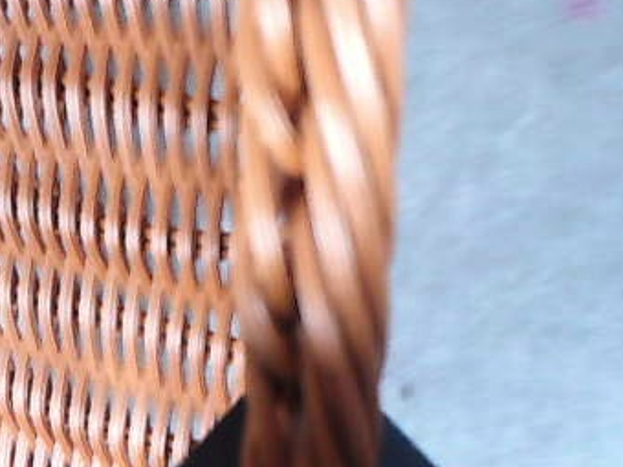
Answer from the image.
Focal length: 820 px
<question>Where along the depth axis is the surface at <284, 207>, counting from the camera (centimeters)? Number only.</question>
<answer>8.1</answer>
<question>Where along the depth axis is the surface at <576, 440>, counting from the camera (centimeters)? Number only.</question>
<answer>26.5</answer>
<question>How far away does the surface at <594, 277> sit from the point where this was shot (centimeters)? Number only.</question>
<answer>25.8</answer>
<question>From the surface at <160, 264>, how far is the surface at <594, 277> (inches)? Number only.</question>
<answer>5.8</answer>
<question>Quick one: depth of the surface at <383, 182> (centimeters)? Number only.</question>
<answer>7.7</answer>
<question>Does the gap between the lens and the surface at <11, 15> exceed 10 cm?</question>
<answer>yes</answer>
